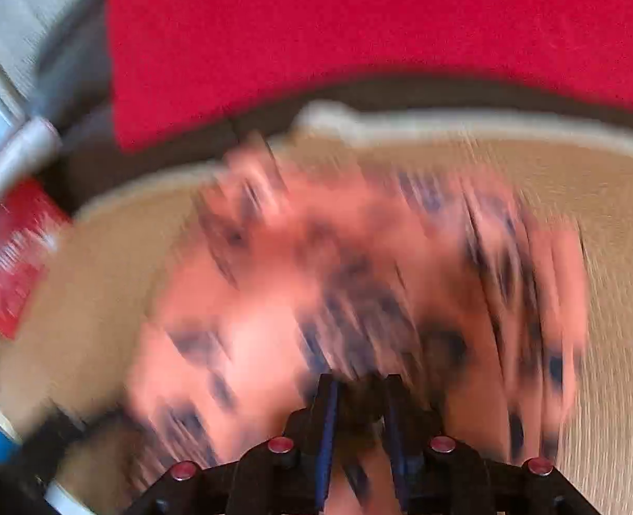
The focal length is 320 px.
distance from camera to the spot at (449, 106) - 31.1 cm
the spot at (163, 107) camera distance - 40.6 cm
true distance the spot at (139, 74) to the spot at (592, 468) - 65.0 cm
depth reading for the spot at (607, 205) - 18.4 cm
the spot at (609, 237) depth - 17.0 cm
